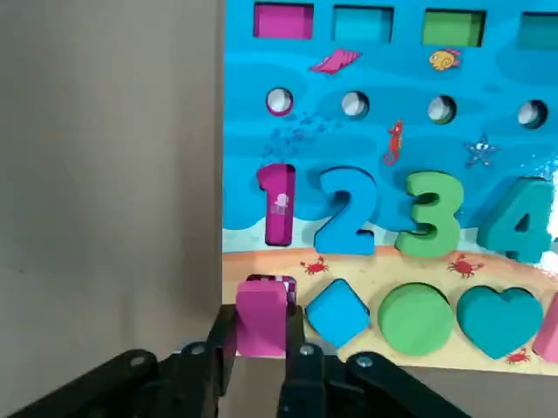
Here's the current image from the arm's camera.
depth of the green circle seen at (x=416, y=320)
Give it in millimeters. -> 169mm.
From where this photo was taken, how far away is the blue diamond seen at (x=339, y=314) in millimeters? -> 170mm.
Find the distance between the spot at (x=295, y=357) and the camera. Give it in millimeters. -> 104mm.
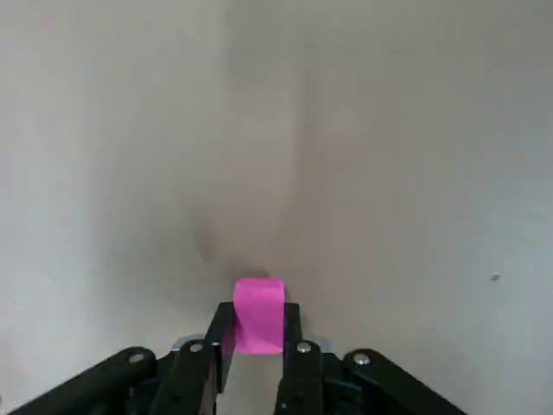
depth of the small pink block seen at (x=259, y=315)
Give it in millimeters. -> 150mm.
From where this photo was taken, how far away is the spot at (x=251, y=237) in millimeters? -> 171mm.
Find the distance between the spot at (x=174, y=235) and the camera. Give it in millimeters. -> 171mm.
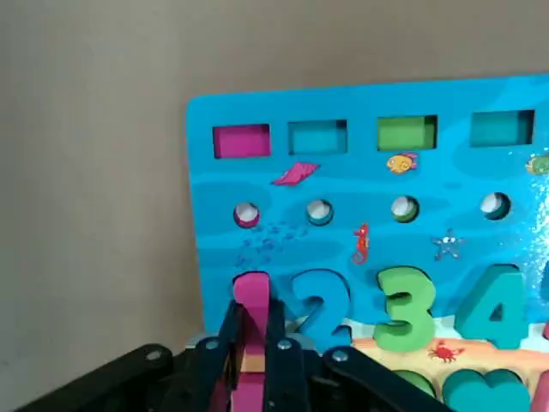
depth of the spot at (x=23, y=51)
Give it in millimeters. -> 156mm.
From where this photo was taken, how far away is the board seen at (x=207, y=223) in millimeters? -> 145mm.
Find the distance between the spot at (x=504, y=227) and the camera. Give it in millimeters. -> 137mm.
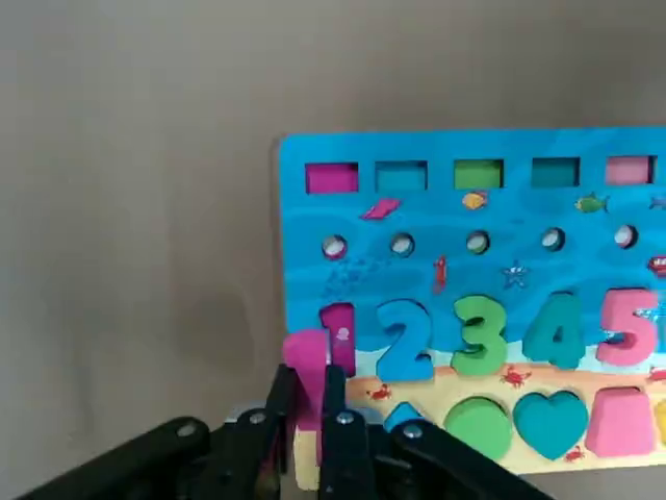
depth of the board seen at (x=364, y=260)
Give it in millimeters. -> 208mm.
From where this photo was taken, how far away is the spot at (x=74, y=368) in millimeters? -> 207mm.
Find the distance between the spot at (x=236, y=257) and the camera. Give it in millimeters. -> 208mm.
